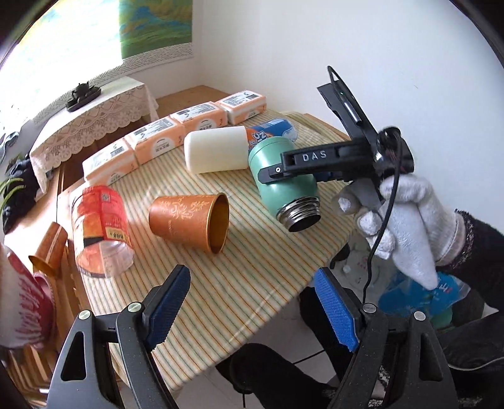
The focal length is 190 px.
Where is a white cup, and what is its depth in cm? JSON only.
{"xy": [217, 154], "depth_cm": 29.9}
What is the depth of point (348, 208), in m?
0.193
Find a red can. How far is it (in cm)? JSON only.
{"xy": [101, 226], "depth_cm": 17.7}
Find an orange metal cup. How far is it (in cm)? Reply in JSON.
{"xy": [192, 219], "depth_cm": 21.0}
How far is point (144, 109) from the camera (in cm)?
80.5
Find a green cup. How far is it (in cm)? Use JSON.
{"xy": [288, 193], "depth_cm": 21.7}
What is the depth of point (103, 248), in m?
0.184
